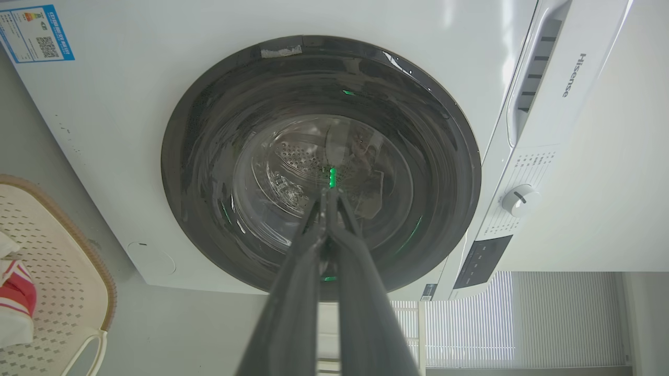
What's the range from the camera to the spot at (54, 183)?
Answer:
432 mm.
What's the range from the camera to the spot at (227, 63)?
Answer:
310 mm.
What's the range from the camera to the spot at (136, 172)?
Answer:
438 mm.
